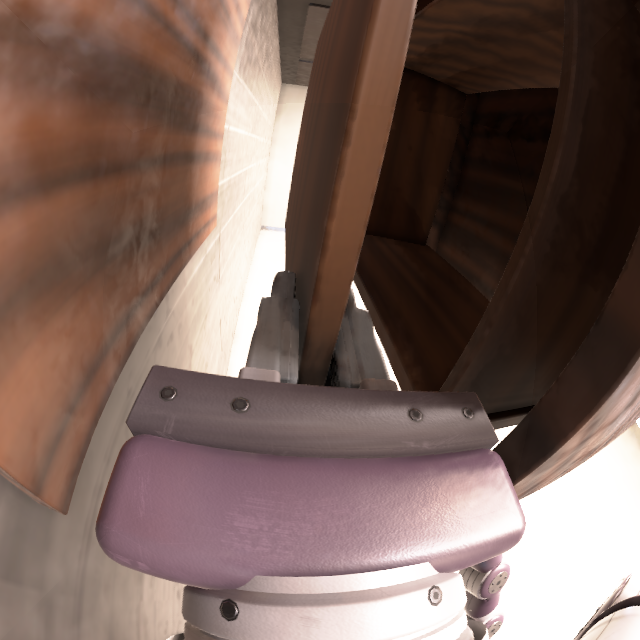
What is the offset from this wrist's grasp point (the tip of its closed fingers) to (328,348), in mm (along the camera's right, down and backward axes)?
(9, 23, 52)

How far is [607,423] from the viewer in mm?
72

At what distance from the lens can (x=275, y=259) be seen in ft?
6.70

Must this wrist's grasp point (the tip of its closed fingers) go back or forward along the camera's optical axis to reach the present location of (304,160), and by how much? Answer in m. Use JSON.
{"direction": "forward", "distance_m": 0.025}

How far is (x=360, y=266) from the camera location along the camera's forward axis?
0.31 meters

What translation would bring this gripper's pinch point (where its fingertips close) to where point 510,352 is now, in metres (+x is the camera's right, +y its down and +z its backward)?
(0.104, 0.030, 0.034)

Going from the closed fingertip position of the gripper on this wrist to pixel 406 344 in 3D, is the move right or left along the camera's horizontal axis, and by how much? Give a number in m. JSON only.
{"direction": "right", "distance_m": 0.071}

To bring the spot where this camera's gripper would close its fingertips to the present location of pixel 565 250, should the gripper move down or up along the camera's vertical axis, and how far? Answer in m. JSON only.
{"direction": "up", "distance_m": 0.018}

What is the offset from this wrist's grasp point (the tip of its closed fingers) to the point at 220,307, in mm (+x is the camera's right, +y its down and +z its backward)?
(-303, -26, -668)

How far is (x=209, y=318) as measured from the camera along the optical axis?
666 mm

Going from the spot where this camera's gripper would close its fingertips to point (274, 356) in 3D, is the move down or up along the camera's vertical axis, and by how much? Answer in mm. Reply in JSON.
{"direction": "down", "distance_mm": 25}

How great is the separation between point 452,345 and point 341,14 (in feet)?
0.81

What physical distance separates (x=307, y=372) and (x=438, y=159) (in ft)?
1.42

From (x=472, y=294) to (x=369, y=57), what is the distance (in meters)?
0.33

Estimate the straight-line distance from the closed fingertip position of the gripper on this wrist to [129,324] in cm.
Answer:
14.5

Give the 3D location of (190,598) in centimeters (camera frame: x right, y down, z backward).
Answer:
(-2.3, 5.0, -2.7)

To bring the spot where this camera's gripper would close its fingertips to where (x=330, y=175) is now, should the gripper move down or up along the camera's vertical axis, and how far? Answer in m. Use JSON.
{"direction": "up", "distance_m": 0.031}

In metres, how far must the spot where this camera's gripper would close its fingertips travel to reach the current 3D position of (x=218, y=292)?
0.68

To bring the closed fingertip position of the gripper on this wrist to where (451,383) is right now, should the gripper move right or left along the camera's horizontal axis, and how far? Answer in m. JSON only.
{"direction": "right", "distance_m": 0.073}

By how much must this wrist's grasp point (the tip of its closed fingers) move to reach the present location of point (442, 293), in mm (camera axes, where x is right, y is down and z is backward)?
(147, -18, -144)
